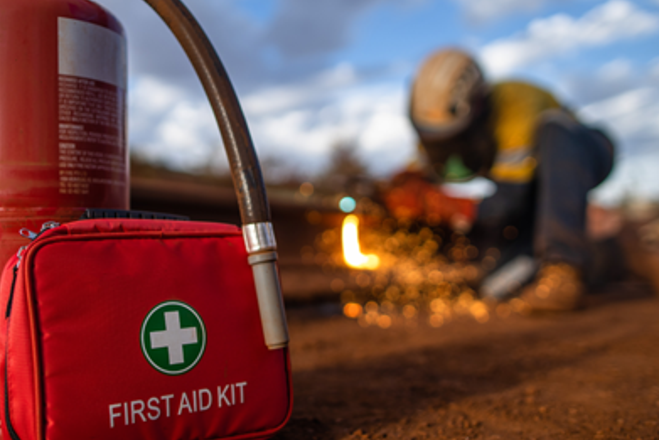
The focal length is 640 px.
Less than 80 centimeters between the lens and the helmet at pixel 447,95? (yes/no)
no

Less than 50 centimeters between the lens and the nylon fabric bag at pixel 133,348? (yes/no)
no

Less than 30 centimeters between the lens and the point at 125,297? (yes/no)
no

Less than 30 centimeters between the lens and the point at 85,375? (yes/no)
no

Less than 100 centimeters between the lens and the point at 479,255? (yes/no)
no

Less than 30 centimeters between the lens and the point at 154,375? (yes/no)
no

